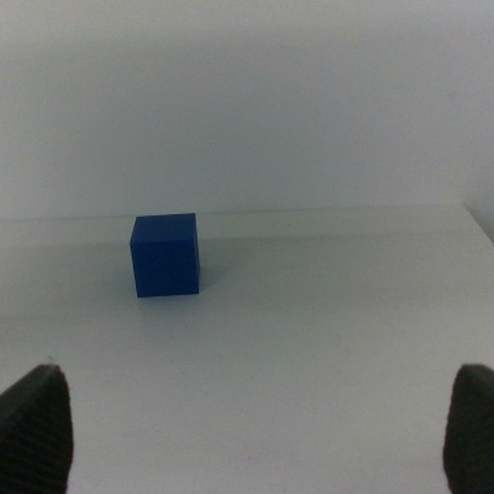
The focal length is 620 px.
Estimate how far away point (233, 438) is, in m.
0.367
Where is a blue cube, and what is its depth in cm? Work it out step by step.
Pixel: (163, 244)
Edges: (162, 216), (167, 295)
Apparent size = √((167 - 162)² + (295 - 216)²) = 79 px
Real size ≈ 6.6 cm
Distance = focal length × real size / apparent size = 620 × 6.6 / 79 = 51.8 cm
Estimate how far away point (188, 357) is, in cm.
43.6
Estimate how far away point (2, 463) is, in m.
0.087
